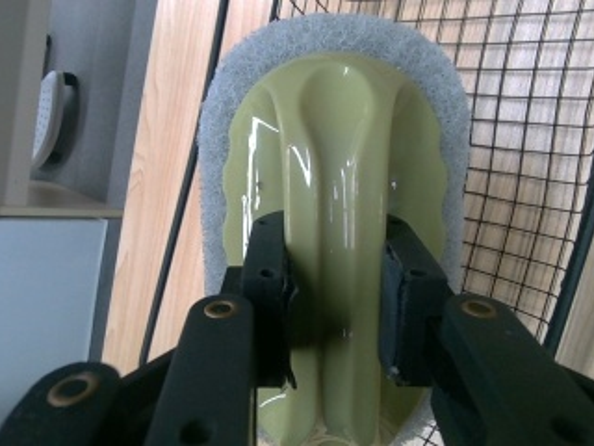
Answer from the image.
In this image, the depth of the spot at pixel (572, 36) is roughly 0.190 meters.
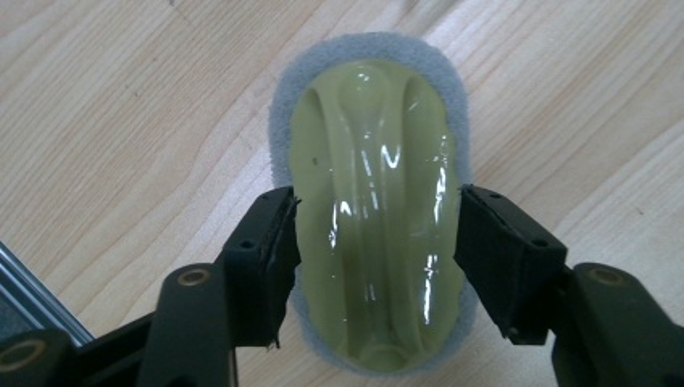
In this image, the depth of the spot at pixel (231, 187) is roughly 0.162 meters.
